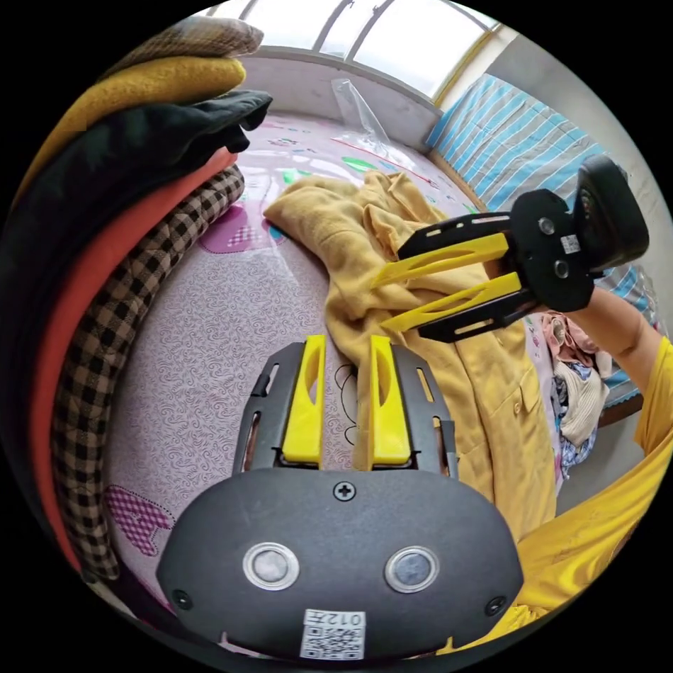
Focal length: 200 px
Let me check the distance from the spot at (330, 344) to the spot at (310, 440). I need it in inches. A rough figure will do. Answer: 6
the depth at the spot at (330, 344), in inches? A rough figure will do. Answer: 9
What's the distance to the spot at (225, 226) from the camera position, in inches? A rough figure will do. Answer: 10
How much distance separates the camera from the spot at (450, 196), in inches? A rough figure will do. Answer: 30
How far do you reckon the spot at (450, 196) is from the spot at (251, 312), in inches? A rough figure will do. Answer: 44
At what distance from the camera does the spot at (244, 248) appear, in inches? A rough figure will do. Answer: 9
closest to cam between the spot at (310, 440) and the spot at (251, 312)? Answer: spot at (310, 440)
